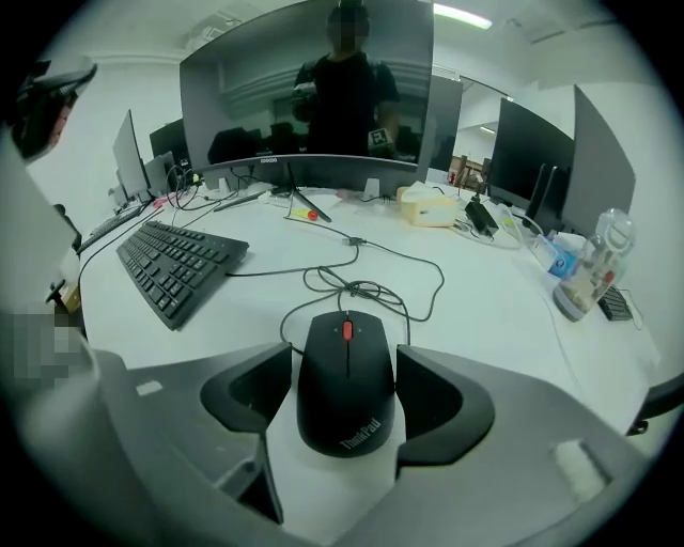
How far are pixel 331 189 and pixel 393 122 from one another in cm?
24.0

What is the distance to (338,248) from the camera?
22.8 cm

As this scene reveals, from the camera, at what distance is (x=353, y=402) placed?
77 millimetres

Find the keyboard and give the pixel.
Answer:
(176, 267)

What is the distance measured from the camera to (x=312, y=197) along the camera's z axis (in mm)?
376

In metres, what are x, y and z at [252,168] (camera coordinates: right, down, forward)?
(-0.230, -0.253, 0.339)

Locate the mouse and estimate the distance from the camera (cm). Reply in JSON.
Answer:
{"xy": [345, 358], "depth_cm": 9.9}

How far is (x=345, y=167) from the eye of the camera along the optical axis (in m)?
0.393

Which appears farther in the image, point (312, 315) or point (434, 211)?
point (434, 211)

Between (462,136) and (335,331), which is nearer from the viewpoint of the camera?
(335,331)

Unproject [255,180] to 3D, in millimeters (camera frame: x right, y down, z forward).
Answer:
(-270, -272, 426)

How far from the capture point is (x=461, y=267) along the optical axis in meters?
0.210

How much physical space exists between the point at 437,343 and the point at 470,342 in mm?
38

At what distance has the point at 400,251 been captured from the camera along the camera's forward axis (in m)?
0.231

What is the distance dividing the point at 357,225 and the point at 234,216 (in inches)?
11.00

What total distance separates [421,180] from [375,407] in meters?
0.484

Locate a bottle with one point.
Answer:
[588,267]

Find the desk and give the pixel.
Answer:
(491,322)

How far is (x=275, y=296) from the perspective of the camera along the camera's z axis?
156 mm

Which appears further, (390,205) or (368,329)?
(390,205)

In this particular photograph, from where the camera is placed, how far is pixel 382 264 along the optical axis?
0.206 metres
